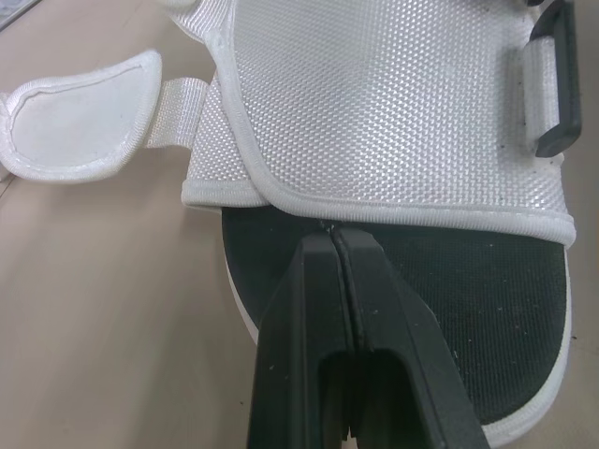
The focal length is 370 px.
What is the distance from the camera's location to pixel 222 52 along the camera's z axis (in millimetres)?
132

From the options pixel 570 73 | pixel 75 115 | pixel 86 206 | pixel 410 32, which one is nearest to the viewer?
pixel 570 73

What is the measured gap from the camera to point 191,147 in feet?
0.408

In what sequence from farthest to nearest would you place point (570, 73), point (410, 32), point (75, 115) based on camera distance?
point (75, 115) > point (410, 32) > point (570, 73)

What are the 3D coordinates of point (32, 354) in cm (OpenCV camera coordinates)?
(-9.4, 4.6, 12.8)

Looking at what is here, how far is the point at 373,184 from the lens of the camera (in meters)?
0.099

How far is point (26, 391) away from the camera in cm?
12.0

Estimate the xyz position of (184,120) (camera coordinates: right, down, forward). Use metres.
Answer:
(-0.040, -0.036, 0.127)

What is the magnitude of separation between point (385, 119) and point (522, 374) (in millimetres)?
72

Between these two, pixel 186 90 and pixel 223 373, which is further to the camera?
pixel 186 90

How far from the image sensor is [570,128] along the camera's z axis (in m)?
0.085

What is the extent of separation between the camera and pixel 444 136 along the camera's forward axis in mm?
100

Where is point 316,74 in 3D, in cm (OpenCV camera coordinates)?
(0.5, -4.7, 11.7)

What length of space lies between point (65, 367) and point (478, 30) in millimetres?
170

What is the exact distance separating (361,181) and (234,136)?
0.046 m

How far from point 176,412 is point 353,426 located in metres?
0.061

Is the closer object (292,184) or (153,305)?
(292,184)

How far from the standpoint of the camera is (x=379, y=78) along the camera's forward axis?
0.361 feet

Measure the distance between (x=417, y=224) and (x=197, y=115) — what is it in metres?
0.081

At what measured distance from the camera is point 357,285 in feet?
0.210

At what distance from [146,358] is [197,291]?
0.026 m

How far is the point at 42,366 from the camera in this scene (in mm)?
124

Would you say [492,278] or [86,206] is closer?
[492,278]
